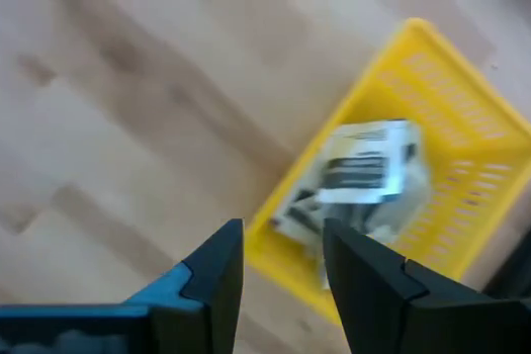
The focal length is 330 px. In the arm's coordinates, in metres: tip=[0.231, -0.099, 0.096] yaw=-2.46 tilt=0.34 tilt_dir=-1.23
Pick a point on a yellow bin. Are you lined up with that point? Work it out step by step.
Yellow bin: at (463, 152)
Going straight down, the gripper lands at: (266, 212)
Offset right in the picture ~ 0.141 m
Offset up in the picture ~ 0.034 m
Picture right, in the arm's axes = (cos(yaw), sin(yaw)) = (cos(-2.46), sin(-2.46)) = (-0.777, -0.630)
Picture up, in the arm's axes = (-sin(yaw), cos(yaw)) = (0.630, -0.777)
Move = offset right * picture right + offset up * picture up = 0.141 * (-0.777, -0.630) + 0.034 * (0.630, -0.777) = (-0.088, -0.115) m
Goal = tip + move = (0.231, -0.099) + (-0.088, -0.115) = (0.143, -0.214) m
Distance to move = sqrt((-0.088)**2 + (-0.115)**2) = 0.145 m
Lined up (within 0.02 m)? 0.145 >= 0.02, so no
